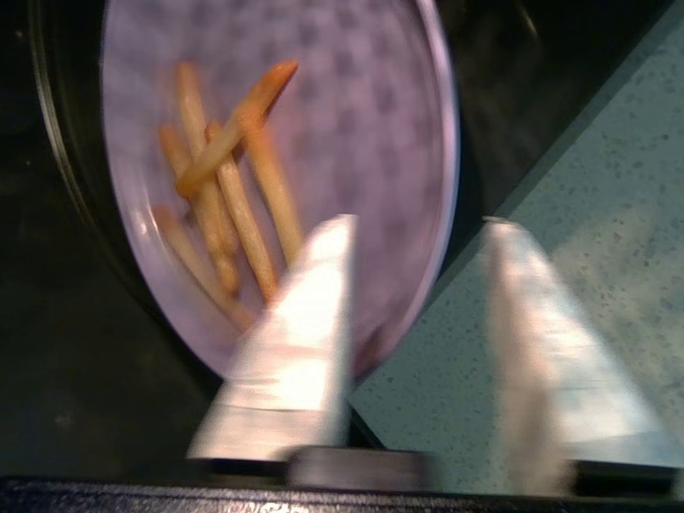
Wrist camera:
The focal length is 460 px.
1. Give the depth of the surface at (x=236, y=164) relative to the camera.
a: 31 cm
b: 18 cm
b
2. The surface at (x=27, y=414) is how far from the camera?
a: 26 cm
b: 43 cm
a
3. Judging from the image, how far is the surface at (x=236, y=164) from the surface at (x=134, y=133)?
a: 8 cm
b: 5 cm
b
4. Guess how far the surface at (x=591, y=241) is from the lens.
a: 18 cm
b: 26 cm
a
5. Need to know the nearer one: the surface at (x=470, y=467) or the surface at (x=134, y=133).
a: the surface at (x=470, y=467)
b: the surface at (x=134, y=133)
b
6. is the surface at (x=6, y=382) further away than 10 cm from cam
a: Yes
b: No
a
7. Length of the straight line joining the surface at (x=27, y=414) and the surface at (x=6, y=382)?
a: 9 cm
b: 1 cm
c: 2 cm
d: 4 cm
c
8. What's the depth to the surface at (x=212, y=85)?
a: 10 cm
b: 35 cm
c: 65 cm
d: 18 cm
d
